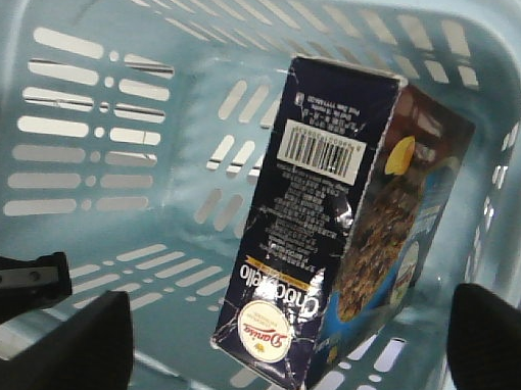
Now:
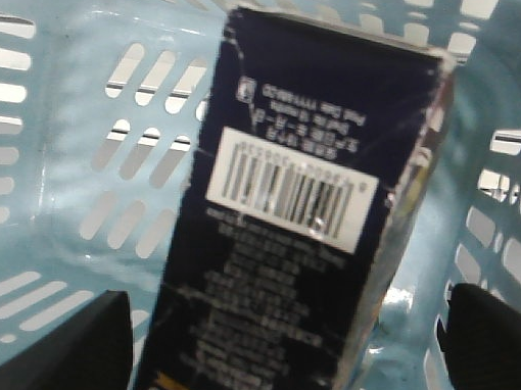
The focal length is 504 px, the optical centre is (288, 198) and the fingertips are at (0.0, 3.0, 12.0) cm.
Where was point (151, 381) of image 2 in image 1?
[243, 261]
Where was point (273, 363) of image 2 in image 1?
[309, 247]
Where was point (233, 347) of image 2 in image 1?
[288, 238]
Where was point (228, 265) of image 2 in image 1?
[286, 194]
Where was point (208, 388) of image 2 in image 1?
[274, 261]
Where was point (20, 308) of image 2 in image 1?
[155, 265]
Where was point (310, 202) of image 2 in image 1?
[331, 157]
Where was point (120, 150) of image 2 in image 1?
[226, 157]
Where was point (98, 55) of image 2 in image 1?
[214, 89]
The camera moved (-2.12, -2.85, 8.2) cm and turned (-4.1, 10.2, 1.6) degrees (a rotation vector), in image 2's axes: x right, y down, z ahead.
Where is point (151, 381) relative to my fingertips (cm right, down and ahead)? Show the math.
Same point in image 1: (243, 261)
Lens distortion: small
With the camera's turn undone = (243, 261) rotated by (4.1, -10.2, -1.6) degrees = (152, 229)
Shift in y = 229 − 381 = -152 px
Pixels from centre = 229 − 198 = 31 px
Depth = (focal length × move down − pixels from centre × move ahead) ÷ shift = (504 × (-2.85) − 31 × 8.2) ÷ (-152) = (-1436.4 − 254.2) ÷ (-152) = -1690.6 ÷ (-152) = 11.1 cm
Right of the camera = (x − centre x) × depth ÷ focal length = (151 − 288) × 11.1 ÷ 504 = -3.0 cm
Down from the camera = (y − centre y) × depth ÷ focal length = (381 − 198) × 11.1 ÷ 504 = 4.0 cm
From the fingertips = (right, down, depth) − fingertips = (-3.0, 4.0, 11.1) − (0.0, 3.0, 12.0) = (-3.0, 1.0, -0.9) cm
Between the fingers? maybe
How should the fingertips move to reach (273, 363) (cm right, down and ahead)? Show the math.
Same point in image 1: (309, 247)
Lens distortion: small
With the camera's turn undone = (309, 247) rotated by (4.1, -10.2, -1.6) degrees = (220, 212)
Shift in y = 212 − 363 = -151 px
Pixels from centre = 212 − 198 = 14 px
Depth = (focal length × move down − pixels from centre × move ahead) ÷ shift = (504 × (-2.85) − 14 × 8.2) ÷ (-151) = (-1436.4 − 114.8) ÷ (-151) = -1551.2 ÷ (-151) = 10.3 cm
Right of the camera = (x − centre x) × depth ÷ focal length = (273 − 288) × 10.3 ÷ 504 = -0.3 cm
Down from the camera = (y − centre y) × depth ÷ focal length = (363 − 198) × 10.3 ÷ 504 = 3.4 cm
From the fingertips = (right, down, depth) − fingertips = (-0.3, 3.4, 10.3) − (0.0, 3.0, 12.0) = (-0.3, 0.4, -1.7) cm
Between the fingers? yes
